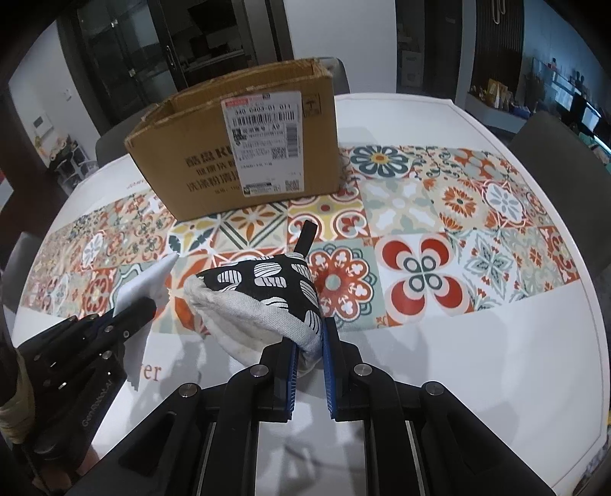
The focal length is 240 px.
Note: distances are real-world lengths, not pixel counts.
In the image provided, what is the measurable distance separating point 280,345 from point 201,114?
0.692ft

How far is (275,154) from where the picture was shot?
22.6 cm

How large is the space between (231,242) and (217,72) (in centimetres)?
340.0

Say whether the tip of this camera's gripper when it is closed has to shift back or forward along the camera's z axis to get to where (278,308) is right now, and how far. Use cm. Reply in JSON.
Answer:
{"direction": "back", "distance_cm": 2.1}

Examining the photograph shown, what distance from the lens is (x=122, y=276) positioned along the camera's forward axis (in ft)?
0.871

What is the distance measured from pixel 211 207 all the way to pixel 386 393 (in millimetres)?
287

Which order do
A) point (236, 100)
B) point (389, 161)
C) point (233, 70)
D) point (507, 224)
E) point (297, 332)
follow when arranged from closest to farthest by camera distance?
point (297, 332) < point (236, 100) < point (507, 224) < point (389, 161) < point (233, 70)

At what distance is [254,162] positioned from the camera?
23.2cm

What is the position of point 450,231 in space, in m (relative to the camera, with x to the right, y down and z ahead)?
(0.162, -0.037, 0.235)

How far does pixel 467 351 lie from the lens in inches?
6.52

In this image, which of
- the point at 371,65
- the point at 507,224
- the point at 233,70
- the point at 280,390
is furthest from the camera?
the point at 233,70

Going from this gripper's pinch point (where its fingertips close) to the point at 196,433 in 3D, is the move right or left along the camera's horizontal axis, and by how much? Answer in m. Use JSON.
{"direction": "left", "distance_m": 0.035}

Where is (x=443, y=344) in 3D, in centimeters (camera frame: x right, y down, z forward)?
(11.8, 7.2, 17.4)

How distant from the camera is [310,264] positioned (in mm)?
235

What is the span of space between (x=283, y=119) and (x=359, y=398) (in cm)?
22.3

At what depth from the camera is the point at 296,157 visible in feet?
0.761

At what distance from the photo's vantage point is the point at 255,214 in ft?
0.932

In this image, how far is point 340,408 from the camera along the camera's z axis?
0.064 metres

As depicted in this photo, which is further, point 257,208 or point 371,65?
point 371,65

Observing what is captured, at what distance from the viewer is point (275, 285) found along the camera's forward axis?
0.408ft

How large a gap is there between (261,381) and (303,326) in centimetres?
3.7

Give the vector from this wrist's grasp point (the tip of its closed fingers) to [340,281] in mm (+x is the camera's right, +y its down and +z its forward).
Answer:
(28, -20, 92)

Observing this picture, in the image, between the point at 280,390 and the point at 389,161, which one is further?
the point at 389,161

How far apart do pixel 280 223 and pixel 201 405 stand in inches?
8.98

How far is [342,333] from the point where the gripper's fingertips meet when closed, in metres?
0.075

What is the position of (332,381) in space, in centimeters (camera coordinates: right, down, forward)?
(0.8, 4.1, 7.4)

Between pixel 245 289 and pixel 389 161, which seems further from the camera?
pixel 389 161
